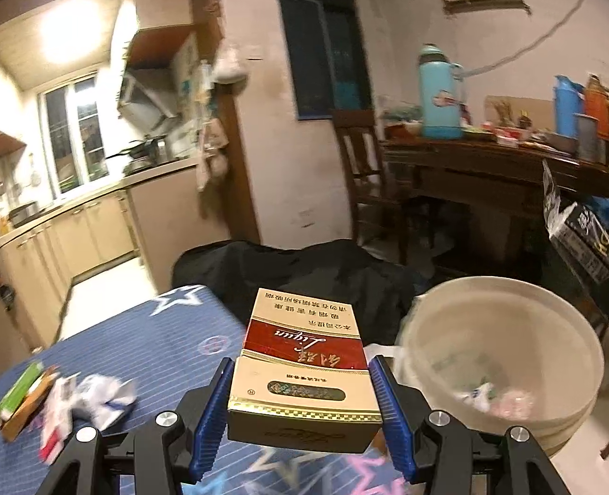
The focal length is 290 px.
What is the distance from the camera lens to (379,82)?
1894mm

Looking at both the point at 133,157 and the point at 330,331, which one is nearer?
the point at 330,331

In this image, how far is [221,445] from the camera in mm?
227

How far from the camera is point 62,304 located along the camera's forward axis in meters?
1.671

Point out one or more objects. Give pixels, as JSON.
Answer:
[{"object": "bucket", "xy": [586, 342]}]

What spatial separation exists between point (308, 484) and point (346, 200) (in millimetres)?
1752

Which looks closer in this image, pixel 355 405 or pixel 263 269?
pixel 355 405

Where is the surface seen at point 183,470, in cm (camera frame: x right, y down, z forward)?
(-3.2, 5.6, 5.3)

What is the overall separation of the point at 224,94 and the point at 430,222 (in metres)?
1.396

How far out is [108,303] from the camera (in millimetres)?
1756

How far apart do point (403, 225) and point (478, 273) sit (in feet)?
1.695

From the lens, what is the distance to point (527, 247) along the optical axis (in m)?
1.151

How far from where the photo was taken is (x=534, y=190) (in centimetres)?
63.6

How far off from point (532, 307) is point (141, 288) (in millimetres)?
2219

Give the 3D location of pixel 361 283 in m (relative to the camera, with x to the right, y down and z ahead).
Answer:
(0.230, 0.145, 1.157)

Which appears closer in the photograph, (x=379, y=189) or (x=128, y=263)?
(x=379, y=189)

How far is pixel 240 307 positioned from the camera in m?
1.196

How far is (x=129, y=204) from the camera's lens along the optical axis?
4.301 feet
